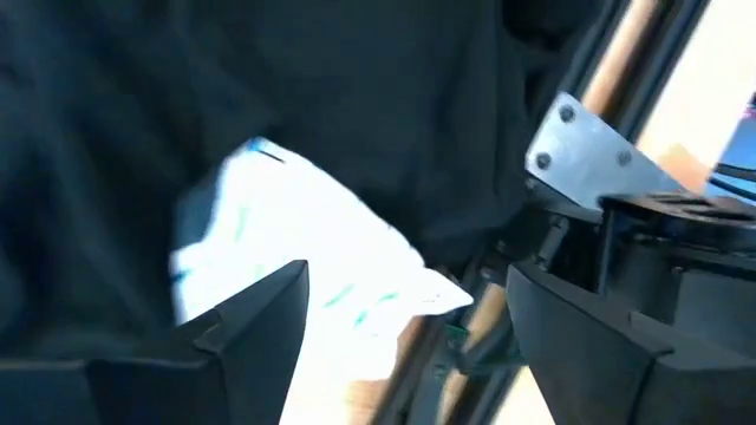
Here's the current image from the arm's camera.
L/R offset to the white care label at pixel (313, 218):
4cm left.
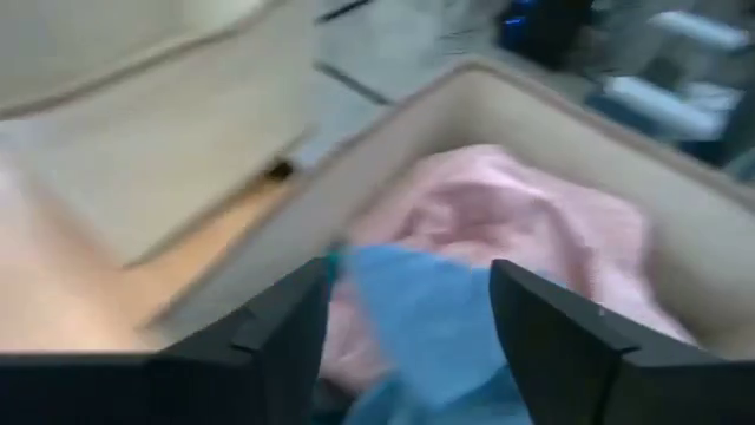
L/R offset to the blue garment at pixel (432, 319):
2cm right.
